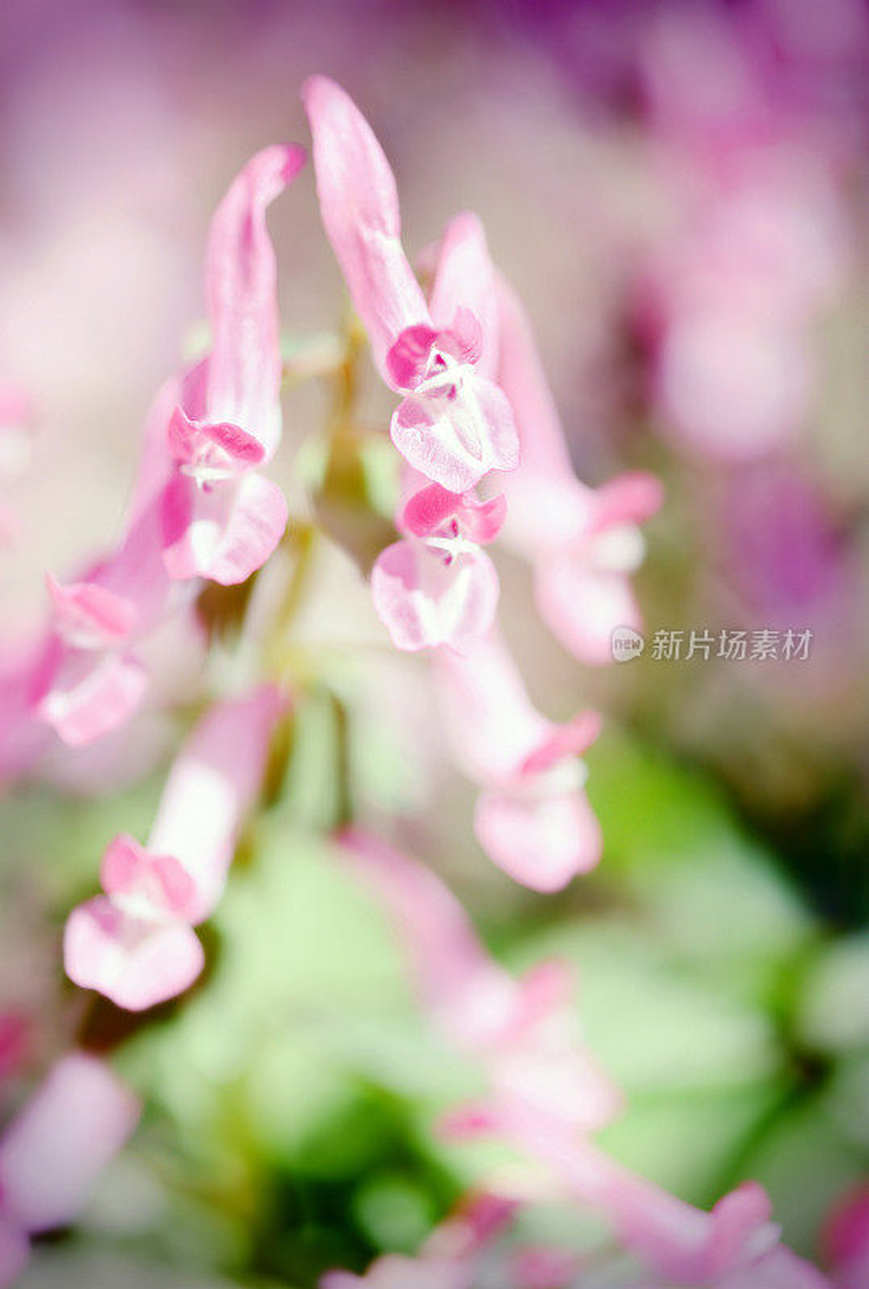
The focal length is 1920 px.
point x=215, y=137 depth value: 9.3cm
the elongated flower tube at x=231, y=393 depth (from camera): 8.8cm
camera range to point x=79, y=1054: 10.0cm
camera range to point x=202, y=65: 9.3cm
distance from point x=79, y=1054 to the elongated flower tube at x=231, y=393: 3.6cm
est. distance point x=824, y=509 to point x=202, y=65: 4.0cm
